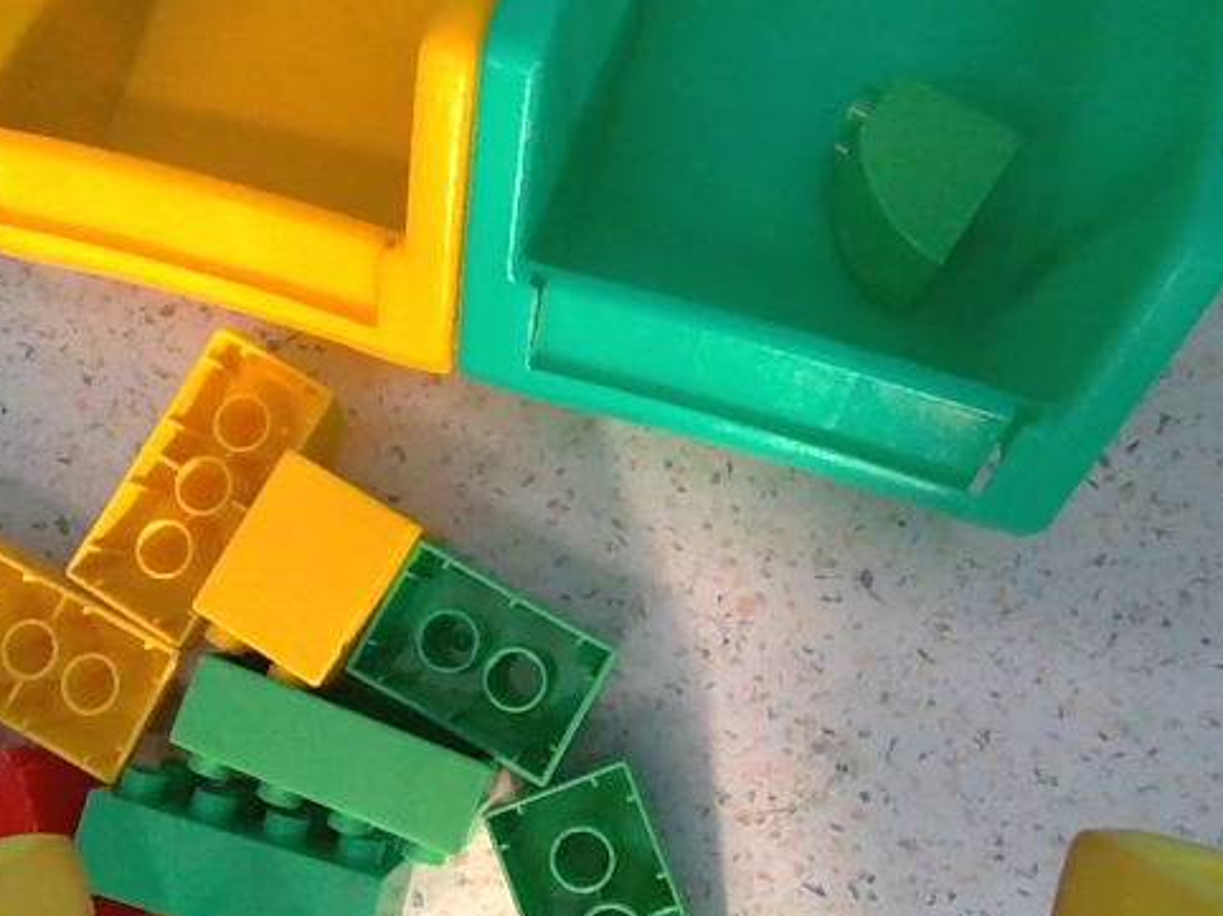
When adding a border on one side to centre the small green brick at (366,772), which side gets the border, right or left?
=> left
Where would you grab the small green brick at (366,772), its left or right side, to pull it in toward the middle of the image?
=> right
